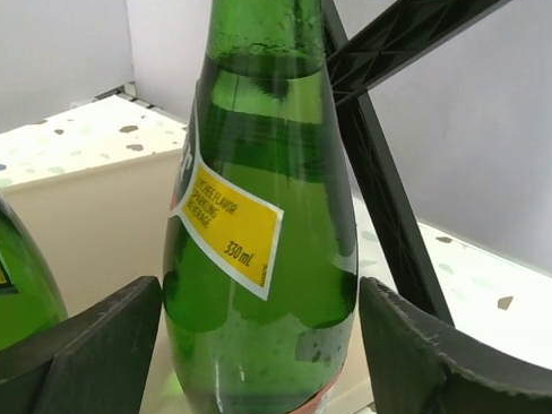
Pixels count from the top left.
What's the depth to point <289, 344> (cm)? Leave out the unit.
13.1

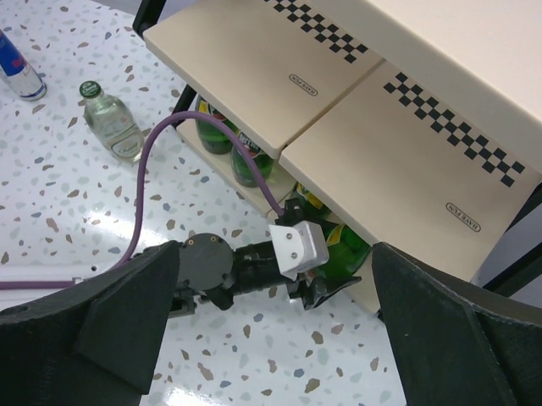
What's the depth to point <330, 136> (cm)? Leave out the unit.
37.1

